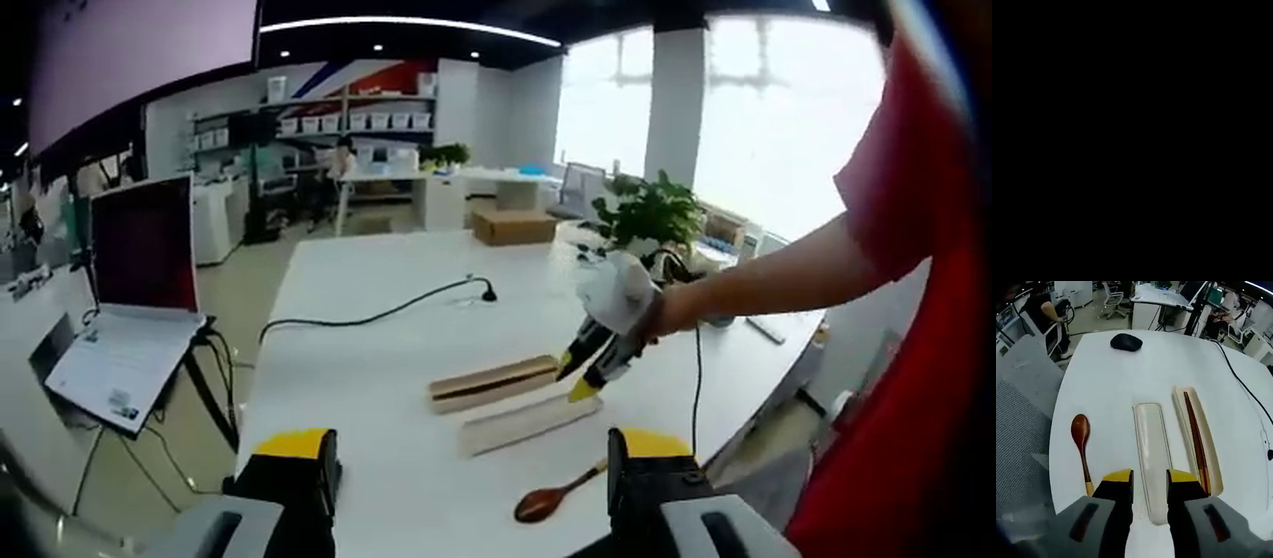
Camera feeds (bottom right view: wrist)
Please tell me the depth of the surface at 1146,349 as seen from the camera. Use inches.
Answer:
Roughly 12.8 in.
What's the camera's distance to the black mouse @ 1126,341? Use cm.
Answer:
Roughly 30.5 cm.
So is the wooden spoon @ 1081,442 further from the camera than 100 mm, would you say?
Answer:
Yes
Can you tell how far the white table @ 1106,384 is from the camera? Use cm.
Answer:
26.6 cm.
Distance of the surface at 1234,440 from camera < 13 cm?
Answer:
No
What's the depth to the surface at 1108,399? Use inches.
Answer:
The camera is 9.9 in from the surface at 1108,399.
